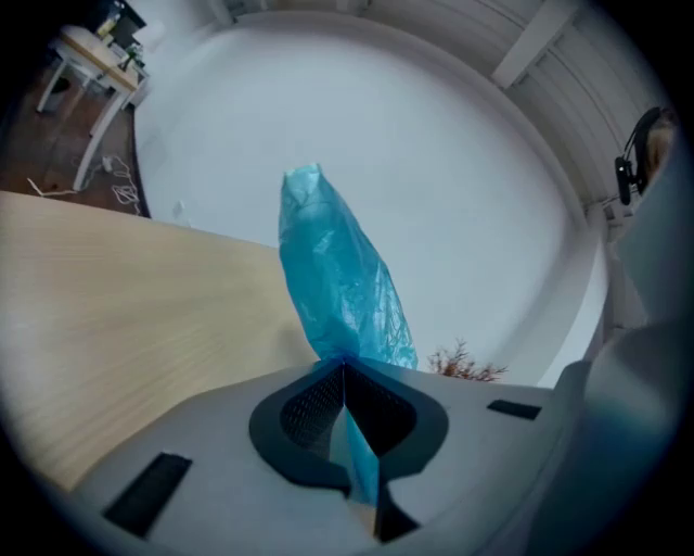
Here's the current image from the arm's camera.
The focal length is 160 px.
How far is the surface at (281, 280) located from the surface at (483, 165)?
115.9cm.

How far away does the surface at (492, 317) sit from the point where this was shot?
69.7cm.

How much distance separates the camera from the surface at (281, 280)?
45.5cm.

